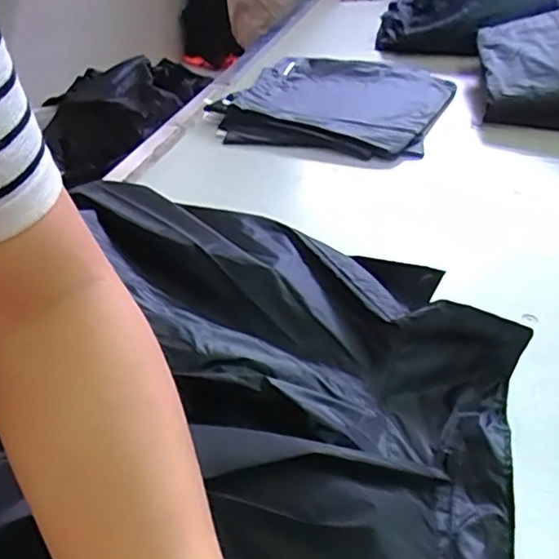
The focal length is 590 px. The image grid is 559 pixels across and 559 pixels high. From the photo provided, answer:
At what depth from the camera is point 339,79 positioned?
1022 mm

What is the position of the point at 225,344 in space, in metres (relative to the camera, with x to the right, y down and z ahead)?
(-0.041, 0.049, 0.444)

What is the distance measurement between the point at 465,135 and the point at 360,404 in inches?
22.78

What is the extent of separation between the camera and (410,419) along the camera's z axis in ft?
1.415

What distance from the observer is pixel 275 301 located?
51.0cm

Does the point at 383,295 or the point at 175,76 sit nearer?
the point at 383,295

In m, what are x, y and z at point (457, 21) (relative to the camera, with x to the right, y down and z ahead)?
(0.339, -0.491, 1.141)

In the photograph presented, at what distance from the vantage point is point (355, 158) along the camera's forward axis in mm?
792

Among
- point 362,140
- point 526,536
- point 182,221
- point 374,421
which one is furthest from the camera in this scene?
point 362,140

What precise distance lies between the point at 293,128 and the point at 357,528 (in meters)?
0.642

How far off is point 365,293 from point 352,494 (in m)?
0.214

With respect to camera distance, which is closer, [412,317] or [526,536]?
[526,536]

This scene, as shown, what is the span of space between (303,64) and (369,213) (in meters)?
0.300

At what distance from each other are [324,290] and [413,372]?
11.4cm

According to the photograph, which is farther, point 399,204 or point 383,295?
point 399,204

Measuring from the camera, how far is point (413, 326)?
18.54 inches

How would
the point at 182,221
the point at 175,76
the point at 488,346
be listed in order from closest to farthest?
1. the point at 488,346
2. the point at 182,221
3. the point at 175,76

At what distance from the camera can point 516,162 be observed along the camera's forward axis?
0.832 meters

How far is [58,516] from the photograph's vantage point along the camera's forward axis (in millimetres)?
236

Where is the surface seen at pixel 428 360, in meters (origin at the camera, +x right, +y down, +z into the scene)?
(0.116, 0.063, 0.461)

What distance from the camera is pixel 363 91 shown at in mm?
1015

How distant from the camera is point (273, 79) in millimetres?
1031

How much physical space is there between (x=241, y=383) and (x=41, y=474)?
17.0 centimetres
